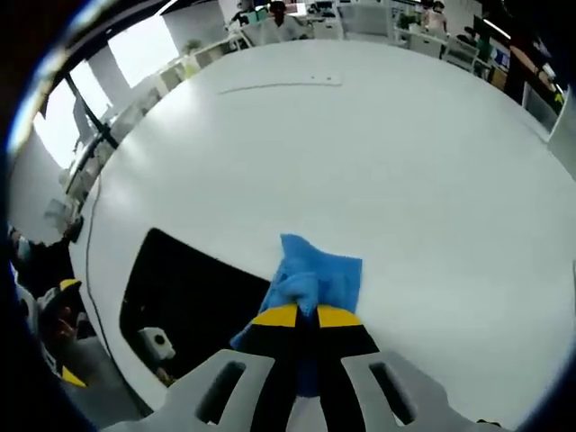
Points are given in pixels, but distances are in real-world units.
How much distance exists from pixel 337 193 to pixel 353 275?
0.278 feet

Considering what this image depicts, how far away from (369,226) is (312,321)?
97mm

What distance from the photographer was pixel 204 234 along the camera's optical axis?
0.584 feet

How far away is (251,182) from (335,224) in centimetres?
10.1

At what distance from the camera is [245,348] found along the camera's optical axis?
0.200ft

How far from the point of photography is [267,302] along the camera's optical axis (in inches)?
4.95

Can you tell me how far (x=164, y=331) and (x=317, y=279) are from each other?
167mm

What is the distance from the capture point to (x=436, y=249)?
137 millimetres

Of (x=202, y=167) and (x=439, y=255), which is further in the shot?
(x=202, y=167)

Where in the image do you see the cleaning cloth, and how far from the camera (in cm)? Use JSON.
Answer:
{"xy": [315, 279], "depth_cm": 10.9}

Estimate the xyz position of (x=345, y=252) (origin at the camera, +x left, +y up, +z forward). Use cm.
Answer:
(-3.9, -2.7, 15.0)

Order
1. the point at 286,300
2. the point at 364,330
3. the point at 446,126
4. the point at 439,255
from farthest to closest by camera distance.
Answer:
the point at 446,126
the point at 439,255
the point at 286,300
the point at 364,330

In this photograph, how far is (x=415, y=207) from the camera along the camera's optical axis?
15.8 cm

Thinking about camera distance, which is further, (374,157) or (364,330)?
(374,157)

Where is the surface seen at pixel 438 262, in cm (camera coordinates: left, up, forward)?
(-12.5, -3.8, 13.1)

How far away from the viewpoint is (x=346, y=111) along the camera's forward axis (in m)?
0.241

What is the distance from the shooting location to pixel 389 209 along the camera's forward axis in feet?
0.530

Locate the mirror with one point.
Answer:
(189, 301)

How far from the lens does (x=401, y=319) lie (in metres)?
0.118
